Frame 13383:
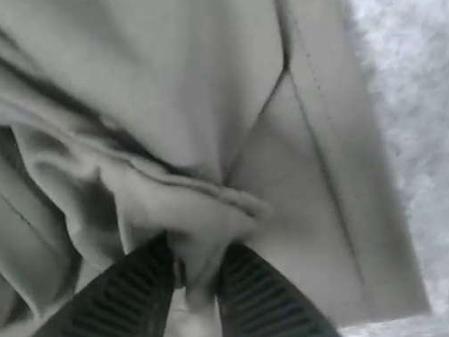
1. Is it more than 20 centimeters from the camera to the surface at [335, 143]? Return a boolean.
false
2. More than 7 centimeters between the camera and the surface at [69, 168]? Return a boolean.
true
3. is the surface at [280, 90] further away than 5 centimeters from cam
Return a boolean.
true
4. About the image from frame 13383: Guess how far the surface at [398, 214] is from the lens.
It's 13.1 centimeters away.
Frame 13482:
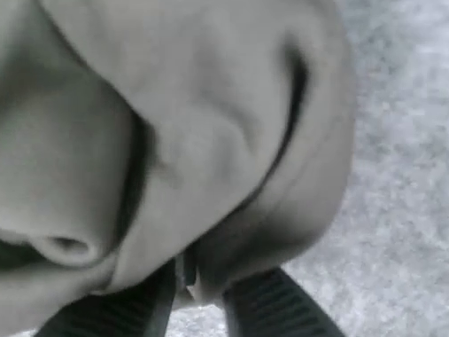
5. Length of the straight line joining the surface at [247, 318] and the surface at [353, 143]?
Estimated: 5.3 centimeters.
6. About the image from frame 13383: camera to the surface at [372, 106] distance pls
12.2 centimeters from the camera.
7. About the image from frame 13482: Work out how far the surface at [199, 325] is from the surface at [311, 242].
Looks like 5.5 centimeters.
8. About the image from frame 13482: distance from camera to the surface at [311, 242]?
Roughly 12.1 centimeters from the viewpoint.
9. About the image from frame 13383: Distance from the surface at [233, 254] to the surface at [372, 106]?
Approximately 6.2 centimeters.
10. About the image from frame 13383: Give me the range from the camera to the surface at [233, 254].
Approximately 11.9 centimeters.
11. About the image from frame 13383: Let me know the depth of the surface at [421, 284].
It's roughly 14.4 centimeters from the lens.
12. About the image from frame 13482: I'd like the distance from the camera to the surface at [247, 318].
9.2 centimeters, roughly.
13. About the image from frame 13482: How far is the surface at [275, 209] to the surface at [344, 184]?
My estimate is 2.1 centimeters.
